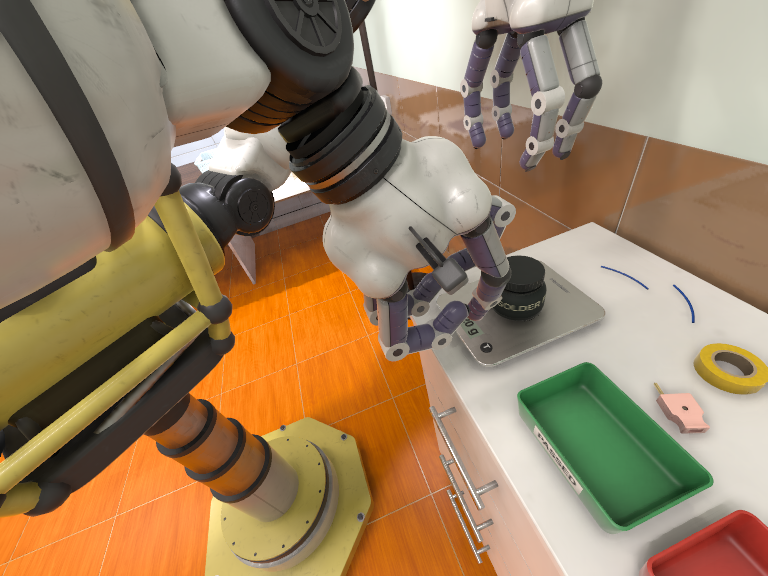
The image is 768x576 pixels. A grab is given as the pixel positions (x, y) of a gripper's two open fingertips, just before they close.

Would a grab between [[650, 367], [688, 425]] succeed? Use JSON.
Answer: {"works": false, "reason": "finger_hits_object"}

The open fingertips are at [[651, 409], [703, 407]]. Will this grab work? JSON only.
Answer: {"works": true}

